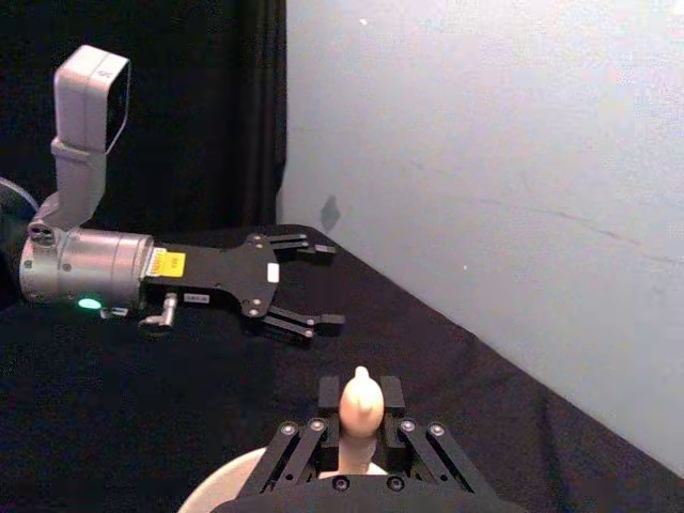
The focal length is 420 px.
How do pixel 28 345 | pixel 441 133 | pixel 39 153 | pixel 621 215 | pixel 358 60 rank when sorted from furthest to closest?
pixel 39 153
pixel 358 60
pixel 441 133
pixel 28 345
pixel 621 215

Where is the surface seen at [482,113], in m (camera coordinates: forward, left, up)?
(0.483, -0.165, 0.165)

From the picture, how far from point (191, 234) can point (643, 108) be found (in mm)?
668

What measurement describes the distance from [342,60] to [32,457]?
0.660 meters

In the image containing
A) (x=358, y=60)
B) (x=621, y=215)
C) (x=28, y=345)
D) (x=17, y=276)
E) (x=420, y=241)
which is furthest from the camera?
(x=358, y=60)

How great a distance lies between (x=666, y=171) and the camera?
1.116ft

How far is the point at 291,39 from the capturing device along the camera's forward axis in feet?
2.757

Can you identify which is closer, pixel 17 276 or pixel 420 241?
pixel 17 276

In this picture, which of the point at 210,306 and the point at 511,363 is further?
the point at 511,363

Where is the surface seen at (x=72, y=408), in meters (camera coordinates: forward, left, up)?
(0.361, 0.232, -0.132)

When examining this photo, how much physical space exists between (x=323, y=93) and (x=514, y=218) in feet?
1.486

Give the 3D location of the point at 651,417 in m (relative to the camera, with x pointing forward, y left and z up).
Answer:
(0.371, -0.278, -0.143)

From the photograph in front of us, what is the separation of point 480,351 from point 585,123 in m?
0.264

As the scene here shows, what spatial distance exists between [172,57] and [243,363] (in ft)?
2.180

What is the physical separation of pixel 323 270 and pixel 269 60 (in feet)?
1.560

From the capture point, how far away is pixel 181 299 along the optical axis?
1.017 ft

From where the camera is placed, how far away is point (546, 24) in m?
0.408

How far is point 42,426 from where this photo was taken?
0.339 metres

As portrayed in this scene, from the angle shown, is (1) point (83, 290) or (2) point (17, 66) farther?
(2) point (17, 66)

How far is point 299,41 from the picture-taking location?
2.665 ft

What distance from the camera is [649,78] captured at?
1.123 feet

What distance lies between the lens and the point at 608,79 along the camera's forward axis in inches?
14.46

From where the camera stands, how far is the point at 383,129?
0.634m
